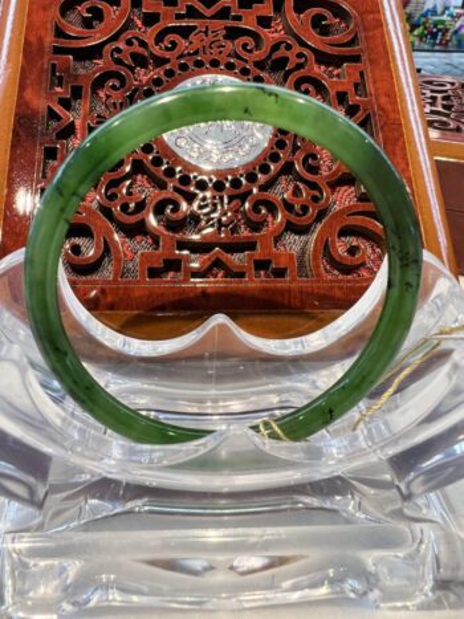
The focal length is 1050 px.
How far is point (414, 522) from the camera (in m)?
0.21
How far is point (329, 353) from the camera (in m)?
0.26
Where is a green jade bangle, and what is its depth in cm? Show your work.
Location: (206, 112)
Opposite edges: (25, 268), (415, 223)
Apparent span = sqrt((415 - 25)^2 + (268 - 223)^2) = 393 px
Actual span: about 7.4 cm
Depth = focal length * actual span / apparent span = 1050 * 7.4 / 393 = 19.8 cm
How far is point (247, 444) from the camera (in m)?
0.20
